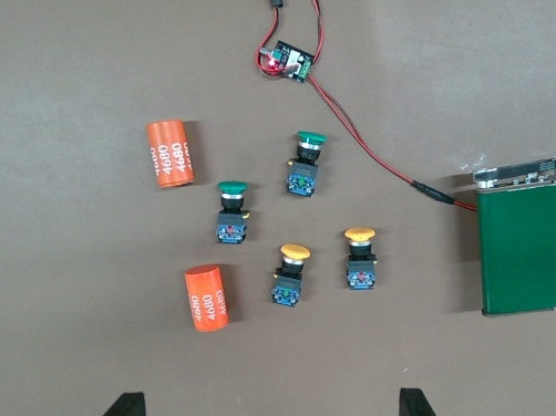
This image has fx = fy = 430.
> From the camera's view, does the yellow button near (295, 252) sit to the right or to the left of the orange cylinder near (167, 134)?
Right
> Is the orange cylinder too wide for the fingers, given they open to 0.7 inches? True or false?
True
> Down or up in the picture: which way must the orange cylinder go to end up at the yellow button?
Down
